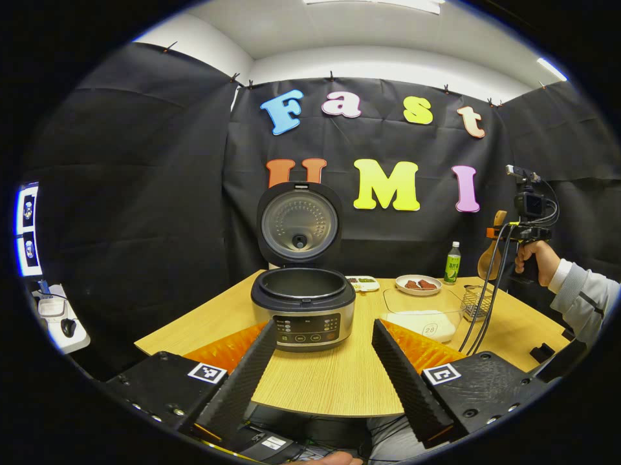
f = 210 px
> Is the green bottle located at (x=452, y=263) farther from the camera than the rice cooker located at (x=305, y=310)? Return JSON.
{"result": true}
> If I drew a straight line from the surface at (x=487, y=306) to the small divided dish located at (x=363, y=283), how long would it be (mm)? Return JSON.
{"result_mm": 475}
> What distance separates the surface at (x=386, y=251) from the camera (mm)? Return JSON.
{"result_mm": 946}
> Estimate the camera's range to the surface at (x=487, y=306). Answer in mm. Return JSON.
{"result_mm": 393}
